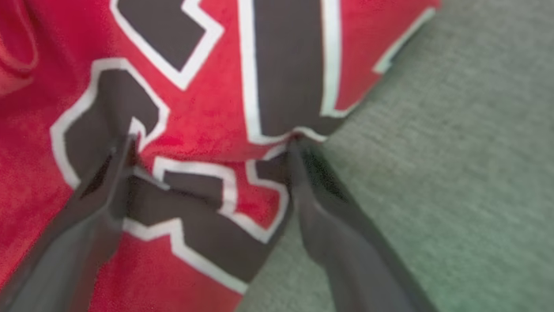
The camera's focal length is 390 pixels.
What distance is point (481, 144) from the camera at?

Its depth is about 0.088 m.

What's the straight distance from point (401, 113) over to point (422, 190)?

My estimate is 0.017 m.

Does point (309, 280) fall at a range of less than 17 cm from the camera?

Yes.

